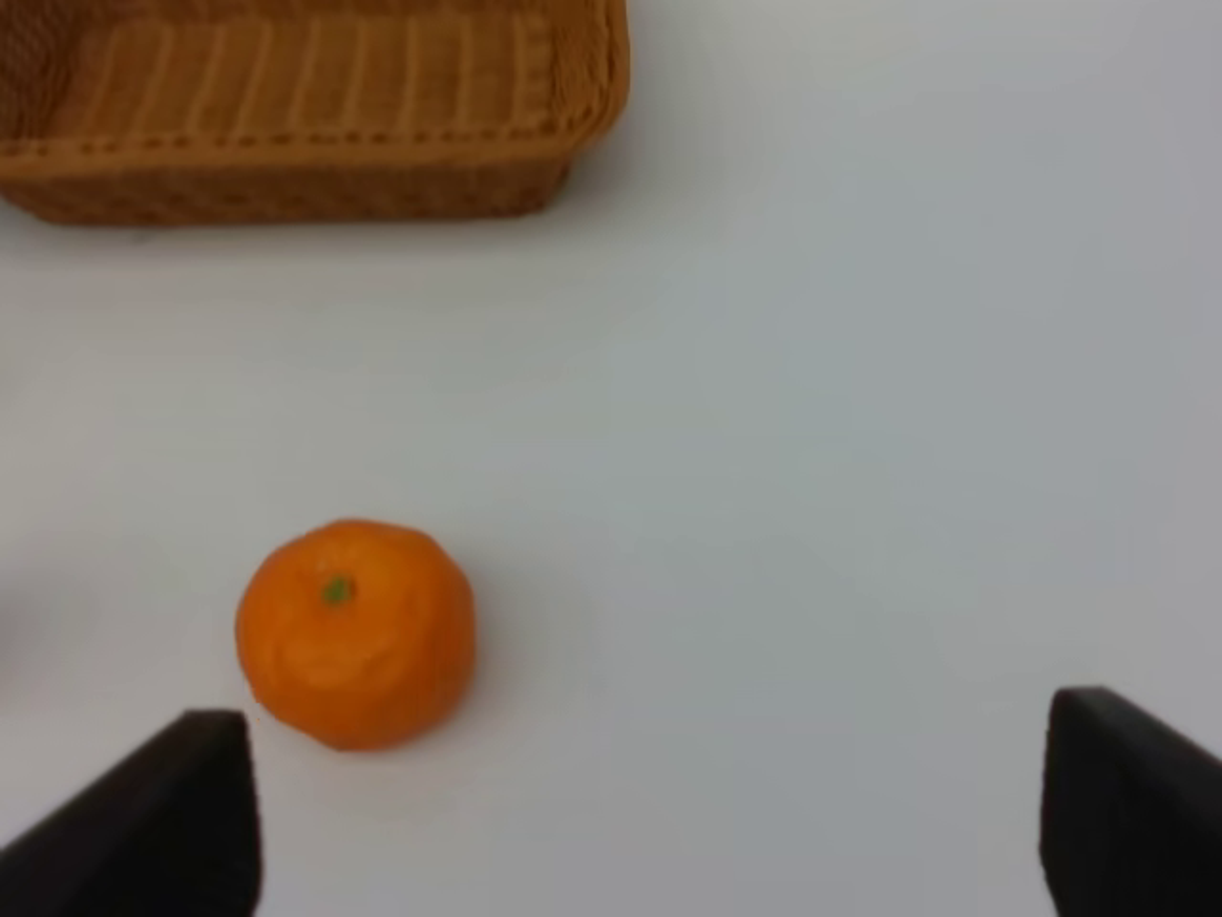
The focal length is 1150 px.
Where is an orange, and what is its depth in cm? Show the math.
Pixel: (356, 633)
Edge pixels: (235, 635), (474, 635)
Size in the image = 474 − 235 = 239 px
Real size ≈ 7.2 cm
Distance = focal length × real size ÷ size in the image = 1150 × 7.2 ÷ 239 = 34.6 cm
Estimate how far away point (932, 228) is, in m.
0.498
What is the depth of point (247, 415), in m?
0.454
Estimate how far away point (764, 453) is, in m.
0.433
